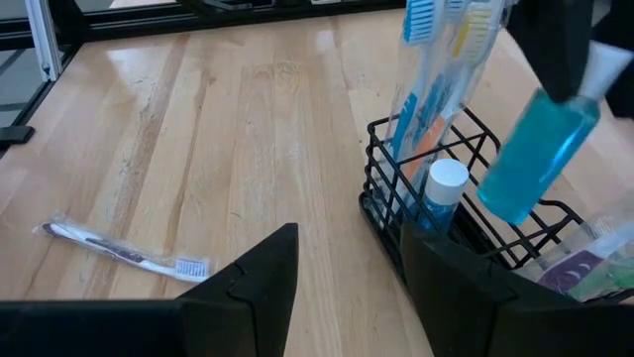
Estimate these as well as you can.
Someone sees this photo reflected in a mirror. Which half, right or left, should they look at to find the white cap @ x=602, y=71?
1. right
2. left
2. left
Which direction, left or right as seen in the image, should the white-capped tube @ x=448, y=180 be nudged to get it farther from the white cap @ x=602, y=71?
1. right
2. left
2. left
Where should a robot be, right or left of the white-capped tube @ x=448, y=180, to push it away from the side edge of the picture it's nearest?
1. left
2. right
2. right
